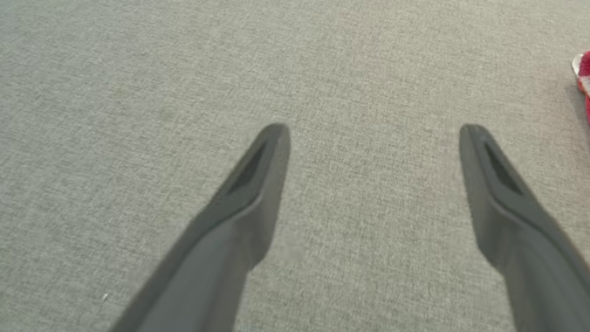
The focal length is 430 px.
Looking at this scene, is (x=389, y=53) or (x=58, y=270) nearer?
(x=58, y=270)

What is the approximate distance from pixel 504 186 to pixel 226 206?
54mm

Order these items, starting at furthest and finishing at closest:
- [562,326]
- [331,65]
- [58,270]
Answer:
[331,65] > [58,270] > [562,326]

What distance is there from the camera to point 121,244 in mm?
182

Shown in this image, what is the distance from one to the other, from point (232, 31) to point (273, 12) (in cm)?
3.5

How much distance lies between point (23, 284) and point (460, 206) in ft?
0.577

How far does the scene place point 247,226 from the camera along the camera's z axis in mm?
82

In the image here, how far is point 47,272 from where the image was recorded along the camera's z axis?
0.176m

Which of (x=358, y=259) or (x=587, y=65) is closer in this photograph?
(x=358, y=259)

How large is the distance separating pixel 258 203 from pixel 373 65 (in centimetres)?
19.0

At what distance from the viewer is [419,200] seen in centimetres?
19.2

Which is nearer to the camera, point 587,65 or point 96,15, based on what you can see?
point 587,65

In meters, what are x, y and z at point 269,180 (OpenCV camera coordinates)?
(-0.005, 0.003, 0.089)

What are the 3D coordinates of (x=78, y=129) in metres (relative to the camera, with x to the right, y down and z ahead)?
(-0.101, -0.018, 0.216)

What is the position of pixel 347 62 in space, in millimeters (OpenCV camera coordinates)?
(32, -62, 252)

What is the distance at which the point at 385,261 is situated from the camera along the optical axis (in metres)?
0.176

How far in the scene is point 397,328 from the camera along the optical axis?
0.162 metres

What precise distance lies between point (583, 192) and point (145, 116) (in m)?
0.219

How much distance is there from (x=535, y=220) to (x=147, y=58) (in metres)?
0.229

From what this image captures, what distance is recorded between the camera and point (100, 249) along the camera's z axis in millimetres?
181

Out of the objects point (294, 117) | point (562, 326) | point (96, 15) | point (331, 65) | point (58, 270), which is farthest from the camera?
point (96, 15)

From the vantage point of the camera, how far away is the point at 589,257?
0.573ft

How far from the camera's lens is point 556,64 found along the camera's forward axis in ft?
0.858
